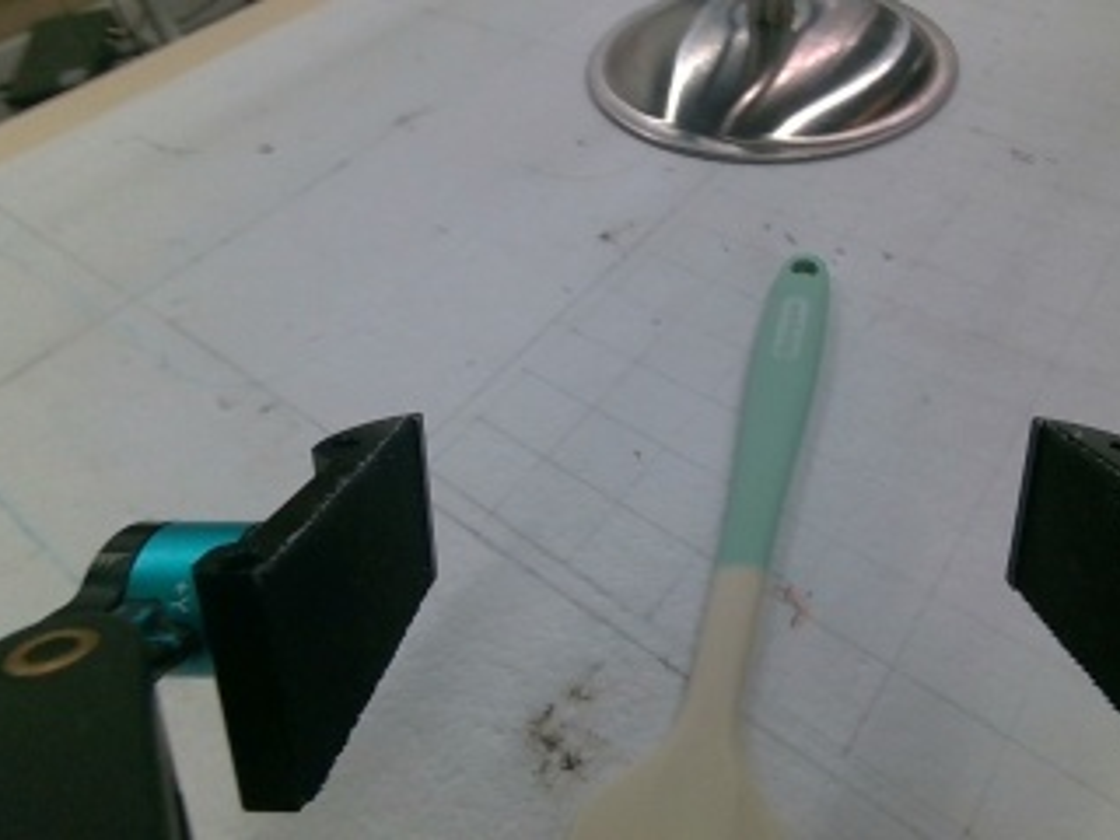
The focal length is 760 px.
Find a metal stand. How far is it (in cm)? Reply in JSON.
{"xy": [736, 78], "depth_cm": 29.1}
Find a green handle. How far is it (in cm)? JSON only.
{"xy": [792, 316], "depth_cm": 21.3}
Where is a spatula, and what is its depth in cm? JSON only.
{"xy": [687, 796], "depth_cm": 14.3}
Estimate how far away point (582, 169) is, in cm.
27.6
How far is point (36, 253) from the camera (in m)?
0.268
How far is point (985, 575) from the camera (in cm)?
16.7
